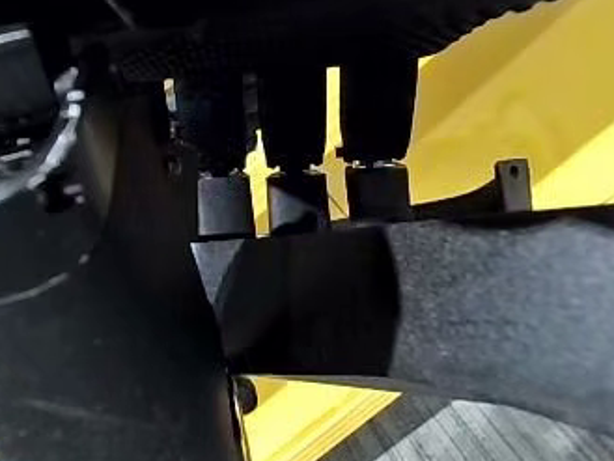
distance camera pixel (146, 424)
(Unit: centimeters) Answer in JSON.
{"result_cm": 6.8}
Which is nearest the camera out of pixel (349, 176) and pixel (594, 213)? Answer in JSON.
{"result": "pixel (594, 213)"}
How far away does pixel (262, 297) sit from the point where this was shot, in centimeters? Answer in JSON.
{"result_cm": 10.7}
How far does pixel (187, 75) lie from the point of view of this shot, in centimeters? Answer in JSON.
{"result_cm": 7.7}
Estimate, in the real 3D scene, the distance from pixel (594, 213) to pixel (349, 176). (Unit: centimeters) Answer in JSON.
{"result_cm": 7.1}
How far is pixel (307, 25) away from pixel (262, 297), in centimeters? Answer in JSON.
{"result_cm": 5.5}
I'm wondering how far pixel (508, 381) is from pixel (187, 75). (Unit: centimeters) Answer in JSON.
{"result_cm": 6.0}
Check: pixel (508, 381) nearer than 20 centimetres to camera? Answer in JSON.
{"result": true}
